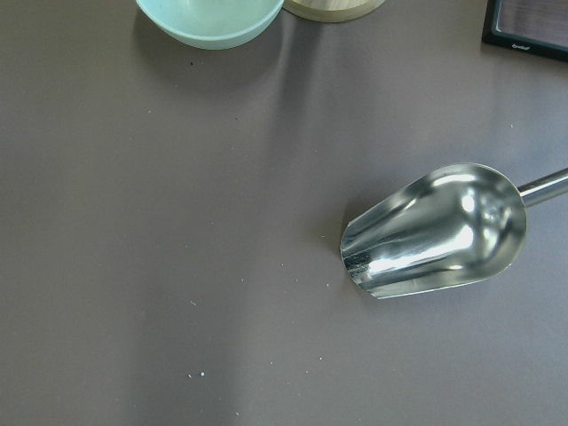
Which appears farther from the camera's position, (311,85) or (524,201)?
(311,85)

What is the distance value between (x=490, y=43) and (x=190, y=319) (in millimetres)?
372

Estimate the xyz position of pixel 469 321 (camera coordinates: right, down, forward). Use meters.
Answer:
(0.163, 0.097, 0.361)

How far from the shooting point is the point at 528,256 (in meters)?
0.368

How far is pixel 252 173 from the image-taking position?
14.44 inches

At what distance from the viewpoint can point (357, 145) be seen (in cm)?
37.2

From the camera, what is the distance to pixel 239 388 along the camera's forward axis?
1.150ft

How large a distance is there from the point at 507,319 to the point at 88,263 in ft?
1.215

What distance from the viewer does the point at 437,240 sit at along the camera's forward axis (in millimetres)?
341

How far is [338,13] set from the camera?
14.72 inches

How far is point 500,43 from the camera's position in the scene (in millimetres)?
380

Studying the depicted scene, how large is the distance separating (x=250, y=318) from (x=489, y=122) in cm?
28.0

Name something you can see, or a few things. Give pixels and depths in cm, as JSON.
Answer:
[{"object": "metal scoop", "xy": [435, 231], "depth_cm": 34.1}]

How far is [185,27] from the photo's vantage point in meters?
0.362

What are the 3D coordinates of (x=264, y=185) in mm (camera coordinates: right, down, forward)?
(-19, -24, 366)

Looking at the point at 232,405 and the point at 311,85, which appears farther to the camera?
the point at 311,85

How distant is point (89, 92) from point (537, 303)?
44.3 centimetres
